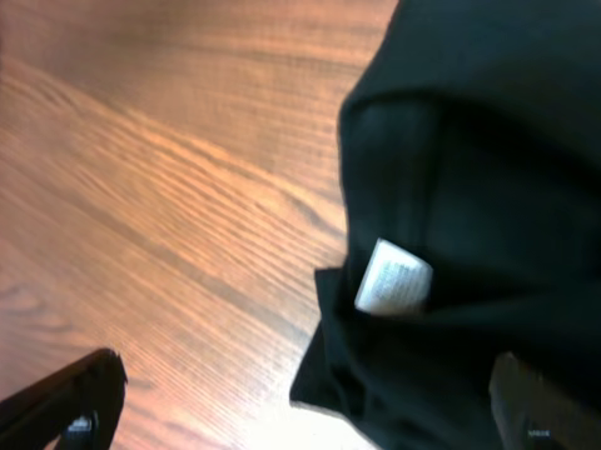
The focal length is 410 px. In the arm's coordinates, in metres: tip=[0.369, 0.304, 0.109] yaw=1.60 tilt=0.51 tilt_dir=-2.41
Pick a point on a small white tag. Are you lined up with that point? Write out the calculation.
Small white tag: pixel (395, 285)
Spot straight below the gripper: (384, 285)
Gap right in the image ≈ 0.005 m
Gap up in the image ≈ 0.000 m
Image right, in the arm's axes = (cos(yaw), sin(yaw)) = (cos(1.60), sin(1.60)) = (-0.029, 1.000)
Image up, in the arm's axes = (-sin(yaw), cos(yaw)) = (-1.000, -0.029)
Move = gap right · image right + gap up · image up = 0.005 · (-0.029, 1.000) + 0.000 · (-1.000, -0.029) = (0.000, 0.005) m
New position = tip + move = (0.369, 0.304) + (0.000, 0.005) = (0.369, 0.309) m
Distance to move = √(0.000² + 0.005²) = 0.005 m
Lined up (within 0.02 m)? 0.005 < 0.02, so yes
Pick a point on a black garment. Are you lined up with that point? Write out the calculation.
Black garment: pixel (526, 118)
Spot straight below the gripper: (384, 285)
Gap right in the image ≈ 0.061 m
Gap up in the image ≈ 0.078 m
Image right, in the arm's axes = (cos(yaw), sin(yaw)) = (cos(1.60), sin(1.60)) = (-0.029, 1.000)
Image up, in the arm's axes = (-sin(yaw), cos(yaw)) = (-1.000, -0.029)
Move = gap right · image right + gap up · image up = 0.061 · (-0.029, 1.000) + 0.078 · (-1.000, -0.029) = (-0.080, 0.059) m
New position = tip + move = (0.369, 0.304) + (-0.080, 0.059) = (0.289, 0.363) m
Distance to move = √((-0.080)² + 0.059²) = 0.099 m
Lined up (within 0.02 m)? 0.099 ≥ 0.02, so no
